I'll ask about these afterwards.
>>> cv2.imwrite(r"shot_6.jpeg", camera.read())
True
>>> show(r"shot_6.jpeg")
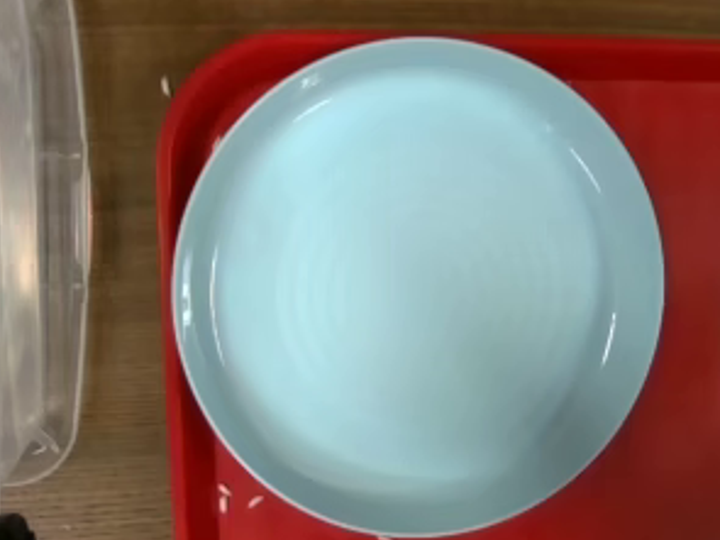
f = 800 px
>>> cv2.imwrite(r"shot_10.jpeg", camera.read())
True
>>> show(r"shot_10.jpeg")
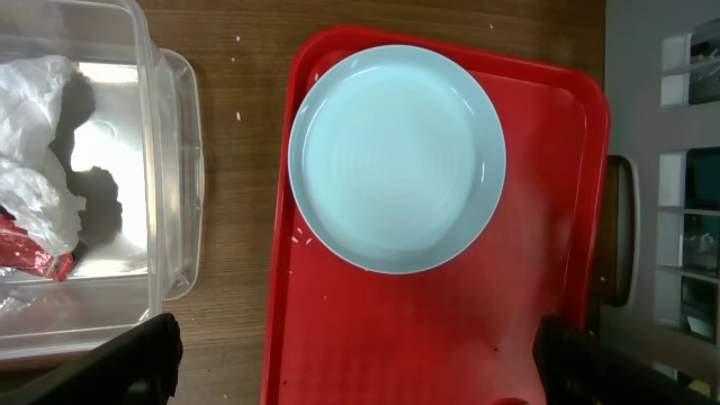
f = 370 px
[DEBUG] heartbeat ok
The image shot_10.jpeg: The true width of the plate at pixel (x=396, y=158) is 190 millimeters.
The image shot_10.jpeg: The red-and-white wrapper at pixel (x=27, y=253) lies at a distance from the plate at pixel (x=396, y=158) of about 279 millimeters.
